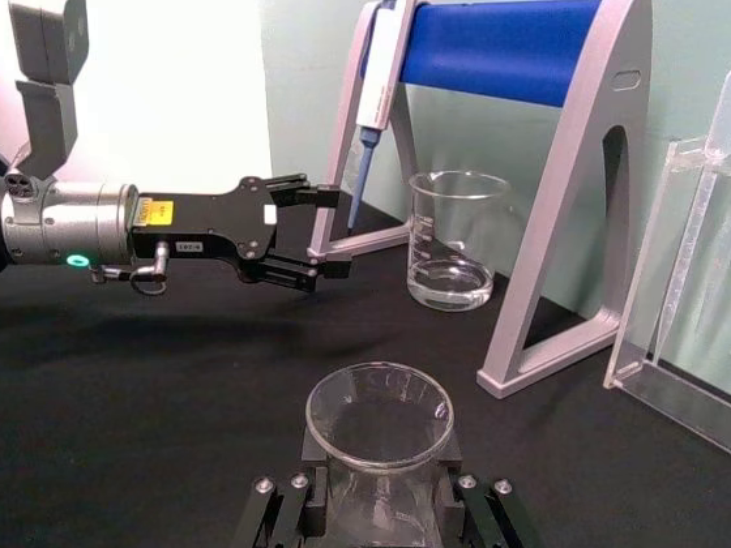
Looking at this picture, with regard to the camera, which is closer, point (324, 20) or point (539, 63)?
point (539, 63)

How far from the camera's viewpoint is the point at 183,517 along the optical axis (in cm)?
28.6

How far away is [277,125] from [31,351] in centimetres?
71.0

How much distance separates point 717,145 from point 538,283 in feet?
0.439

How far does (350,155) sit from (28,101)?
344mm

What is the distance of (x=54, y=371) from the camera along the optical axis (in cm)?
40.6

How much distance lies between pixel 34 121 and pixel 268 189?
158 mm

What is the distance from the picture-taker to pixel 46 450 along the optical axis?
1.081ft

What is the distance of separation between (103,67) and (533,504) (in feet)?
3.149

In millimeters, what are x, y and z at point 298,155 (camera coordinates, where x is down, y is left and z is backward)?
(-225, 129, -980)

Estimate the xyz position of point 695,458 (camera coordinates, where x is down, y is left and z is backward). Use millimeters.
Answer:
(120, -214, -334)

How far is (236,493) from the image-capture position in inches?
11.84

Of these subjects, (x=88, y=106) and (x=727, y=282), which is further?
(x=88, y=106)

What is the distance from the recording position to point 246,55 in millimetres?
995

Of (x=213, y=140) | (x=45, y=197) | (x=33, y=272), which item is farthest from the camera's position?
(x=213, y=140)

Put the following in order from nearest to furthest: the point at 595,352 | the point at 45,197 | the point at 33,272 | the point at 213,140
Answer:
the point at 45,197, the point at 595,352, the point at 33,272, the point at 213,140

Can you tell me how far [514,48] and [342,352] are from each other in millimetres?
271

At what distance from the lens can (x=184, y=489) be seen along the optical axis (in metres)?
0.303

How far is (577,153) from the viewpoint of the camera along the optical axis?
33.0cm

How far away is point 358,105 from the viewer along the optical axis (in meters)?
0.527

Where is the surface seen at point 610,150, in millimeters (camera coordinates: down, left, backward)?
(-88, -175, -370)

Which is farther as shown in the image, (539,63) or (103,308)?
(103,308)

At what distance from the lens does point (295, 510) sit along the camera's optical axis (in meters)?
0.125
